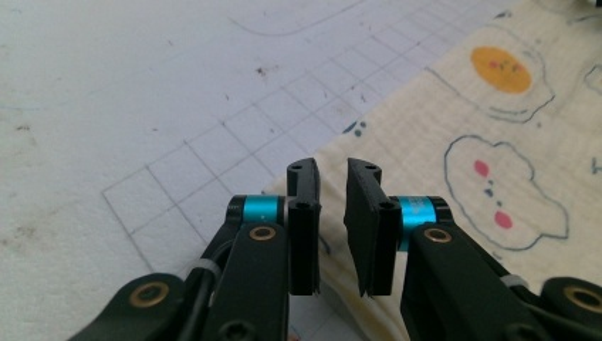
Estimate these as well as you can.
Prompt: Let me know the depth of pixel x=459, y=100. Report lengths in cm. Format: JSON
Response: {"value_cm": 17.1}

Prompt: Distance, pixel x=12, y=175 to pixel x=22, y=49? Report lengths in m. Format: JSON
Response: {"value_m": 0.086}

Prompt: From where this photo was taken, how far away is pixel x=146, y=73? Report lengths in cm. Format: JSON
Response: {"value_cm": 16.5}

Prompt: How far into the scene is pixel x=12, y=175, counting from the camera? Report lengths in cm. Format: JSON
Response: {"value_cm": 12.6}

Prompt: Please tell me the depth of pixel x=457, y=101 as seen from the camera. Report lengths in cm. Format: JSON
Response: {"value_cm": 17.0}

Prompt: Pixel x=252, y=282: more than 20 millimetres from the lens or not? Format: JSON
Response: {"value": true}

